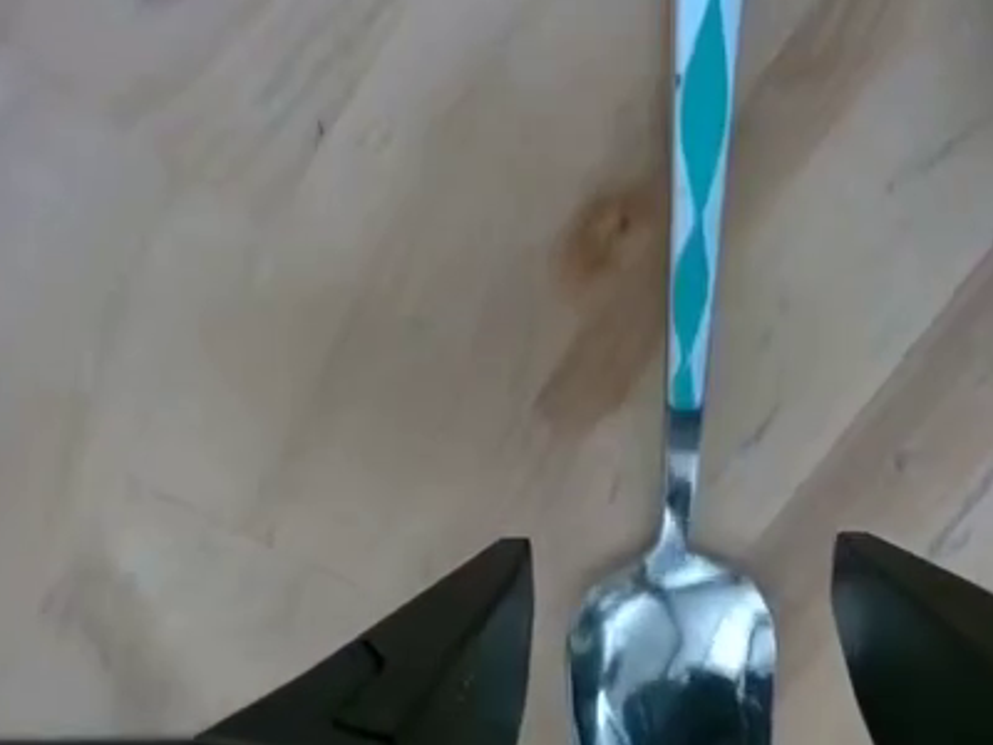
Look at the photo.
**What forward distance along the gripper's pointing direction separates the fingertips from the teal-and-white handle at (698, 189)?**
2.0 cm

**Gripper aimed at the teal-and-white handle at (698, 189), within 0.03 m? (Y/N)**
N

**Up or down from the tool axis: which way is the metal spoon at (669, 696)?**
down

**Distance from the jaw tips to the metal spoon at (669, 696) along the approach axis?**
0.9 cm

